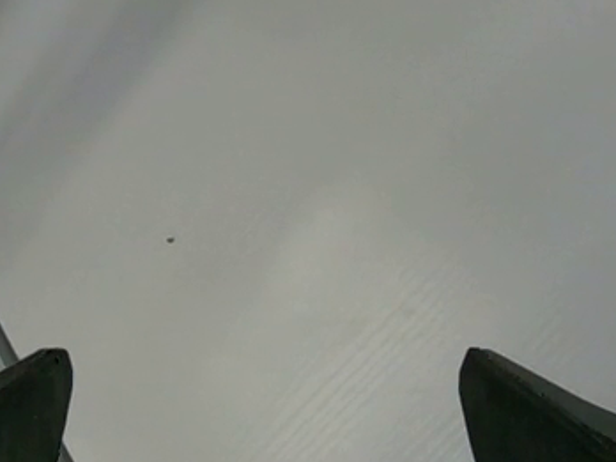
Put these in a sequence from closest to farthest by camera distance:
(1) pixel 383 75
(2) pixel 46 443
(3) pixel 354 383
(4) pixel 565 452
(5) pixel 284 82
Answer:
(4) pixel 565 452
(2) pixel 46 443
(3) pixel 354 383
(1) pixel 383 75
(5) pixel 284 82

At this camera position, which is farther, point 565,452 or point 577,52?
point 577,52

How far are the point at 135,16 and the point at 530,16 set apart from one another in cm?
31.0

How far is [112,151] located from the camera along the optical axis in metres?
0.523

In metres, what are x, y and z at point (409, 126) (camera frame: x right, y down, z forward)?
(0.056, -0.058, 0.397)

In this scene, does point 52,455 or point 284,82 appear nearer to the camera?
point 52,455

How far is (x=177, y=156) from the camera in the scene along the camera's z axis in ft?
1.591

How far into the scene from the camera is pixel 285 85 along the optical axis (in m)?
0.451

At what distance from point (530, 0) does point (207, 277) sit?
0.803ft

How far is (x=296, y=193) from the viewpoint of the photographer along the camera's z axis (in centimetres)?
42.5

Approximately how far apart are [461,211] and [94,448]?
0.947 ft

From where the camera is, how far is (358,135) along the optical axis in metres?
0.413

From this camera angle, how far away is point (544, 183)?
0.350 m

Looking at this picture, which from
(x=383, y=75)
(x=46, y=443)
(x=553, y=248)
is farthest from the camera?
(x=383, y=75)

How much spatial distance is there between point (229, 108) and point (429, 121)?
0.480 feet

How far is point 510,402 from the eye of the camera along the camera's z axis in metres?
0.121

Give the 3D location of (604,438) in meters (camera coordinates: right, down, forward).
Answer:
(0.040, 0.028, 0.095)

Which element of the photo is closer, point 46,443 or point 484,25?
point 46,443

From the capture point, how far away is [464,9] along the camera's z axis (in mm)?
399

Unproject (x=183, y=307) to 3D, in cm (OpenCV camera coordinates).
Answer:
(-8.2, 5.0, 44.8)

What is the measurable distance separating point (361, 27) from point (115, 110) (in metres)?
0.209

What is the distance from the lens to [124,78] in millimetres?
537

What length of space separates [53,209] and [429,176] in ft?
1.020
